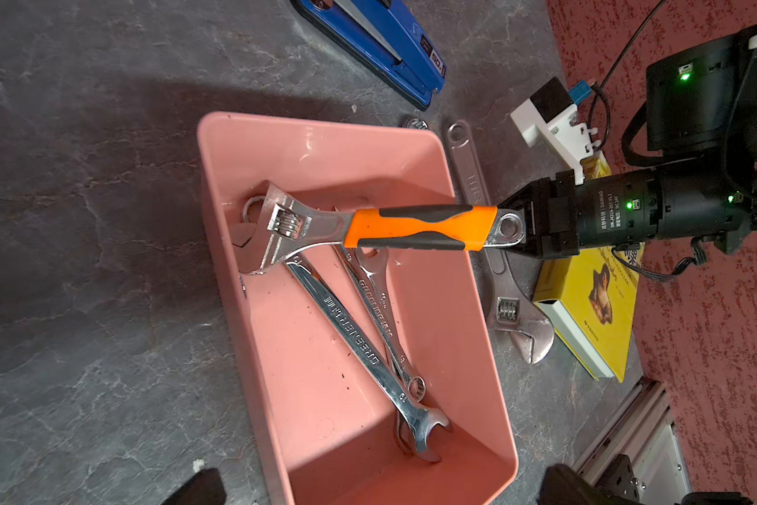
<question>In the eye-in-hand camera, how far vertically is the orange-and-black tool handle at (x=453, y=227) from the gripper's approach line?
a: 2.6 cm down
b: 2.6 cm up</question>
<answer>b: 2.6 cm up</answer>
<question>need to line the fingers up with the orange-and-black tool handle at (x=453, y=227), which way, left or right?
a: left
b: right</question>
<answer>b: right</answer>
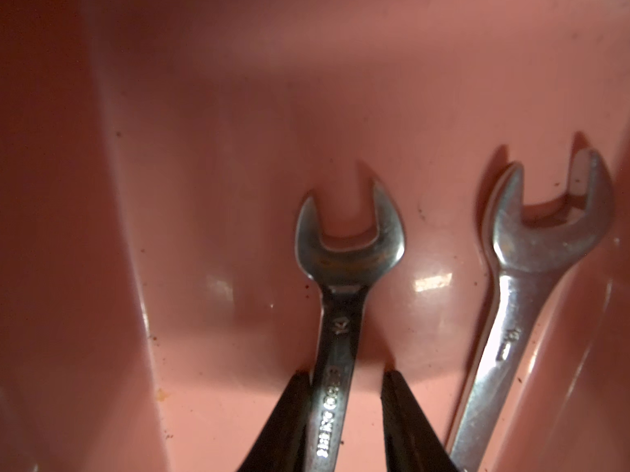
<question>In the eye-in-hand camera, how far vertically is the small open-end wrench at (x=532, y=253) from the gripper's approach line?
a: 4.8 cm up
b: 4.8 cm down</question>
<answer>a: 4.8 cm up</answer>
<question>need to line the fingers up with the small open-end wrench at (x=532, y=253), which way, left or right?
a: left
b: right</question>
<answer>b: right</answer>
